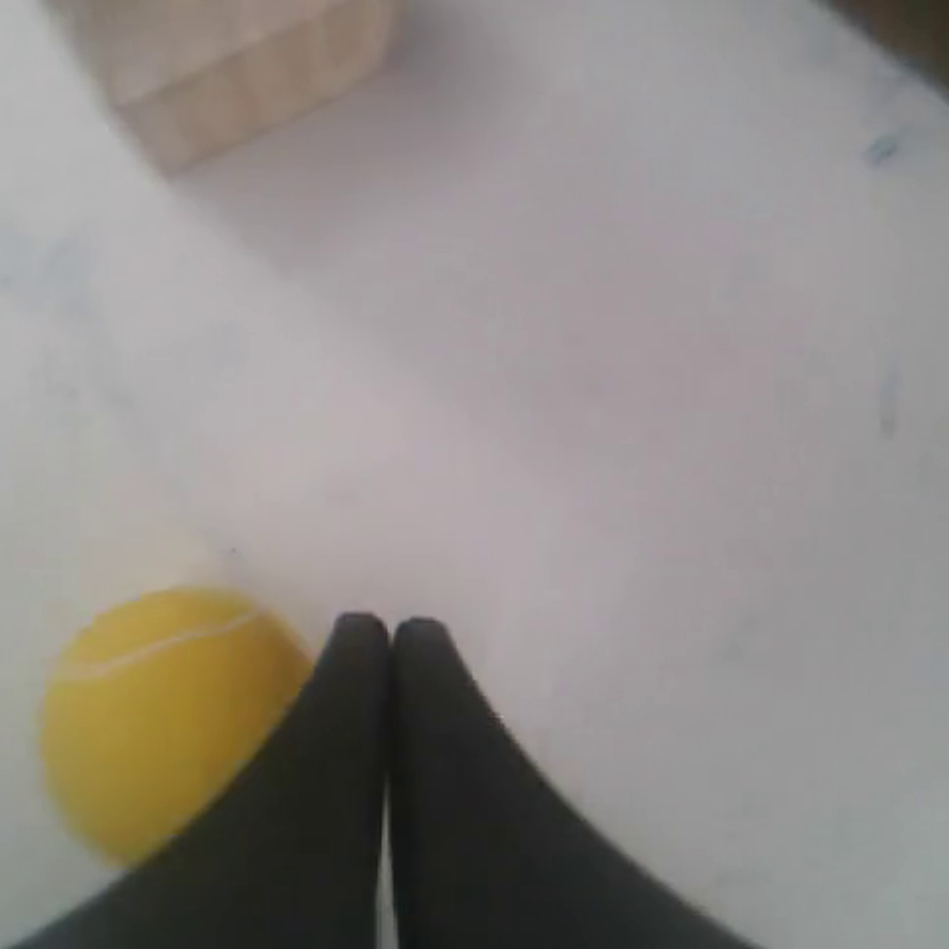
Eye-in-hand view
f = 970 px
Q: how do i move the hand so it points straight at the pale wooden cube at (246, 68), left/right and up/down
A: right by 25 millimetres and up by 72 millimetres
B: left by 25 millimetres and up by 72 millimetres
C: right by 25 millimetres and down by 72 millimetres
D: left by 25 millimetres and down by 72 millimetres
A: B: left by 25 millimetres and up by 72 millimetres
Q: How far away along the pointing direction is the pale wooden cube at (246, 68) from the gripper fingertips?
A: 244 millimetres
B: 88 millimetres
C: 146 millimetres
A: B: 88 millimetres
